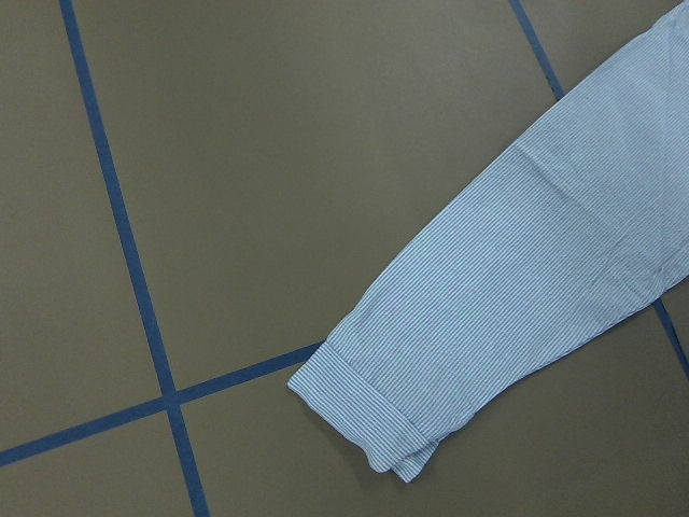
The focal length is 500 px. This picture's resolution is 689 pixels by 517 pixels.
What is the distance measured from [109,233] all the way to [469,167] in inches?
11.86

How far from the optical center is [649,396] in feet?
1.320

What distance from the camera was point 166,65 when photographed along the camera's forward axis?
0.427 m

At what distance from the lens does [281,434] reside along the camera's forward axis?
1.202ft

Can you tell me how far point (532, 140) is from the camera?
43.8cm

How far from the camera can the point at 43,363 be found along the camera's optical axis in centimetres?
36.0

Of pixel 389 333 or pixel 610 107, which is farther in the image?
pixel 610 107

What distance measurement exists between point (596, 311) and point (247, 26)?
38.7 cm

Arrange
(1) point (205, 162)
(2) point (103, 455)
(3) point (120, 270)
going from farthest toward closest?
(1) point (205, 162) → (3) point (120, 270) → (2) point (103, 455)

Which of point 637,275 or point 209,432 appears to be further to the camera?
point 637,275

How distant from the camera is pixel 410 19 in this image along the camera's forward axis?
1.531 ft

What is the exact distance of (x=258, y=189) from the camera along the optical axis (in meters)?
0.409

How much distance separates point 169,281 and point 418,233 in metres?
0.201

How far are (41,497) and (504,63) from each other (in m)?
0.512

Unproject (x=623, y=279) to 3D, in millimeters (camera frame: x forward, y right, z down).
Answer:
(420, 234, 15)

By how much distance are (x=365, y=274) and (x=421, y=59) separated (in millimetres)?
209

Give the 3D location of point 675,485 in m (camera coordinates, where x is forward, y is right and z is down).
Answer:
(0.387, 0.258, 0.175)

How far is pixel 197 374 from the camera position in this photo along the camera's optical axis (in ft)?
1.212

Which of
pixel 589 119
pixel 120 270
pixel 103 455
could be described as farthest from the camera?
pixel 589 119

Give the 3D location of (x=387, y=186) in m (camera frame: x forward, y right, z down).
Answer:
(0.422, 0.035, -0.063)

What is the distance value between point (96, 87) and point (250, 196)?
0.159 meters

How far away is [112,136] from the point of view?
1.334 ft

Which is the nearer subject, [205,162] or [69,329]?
[69,329]
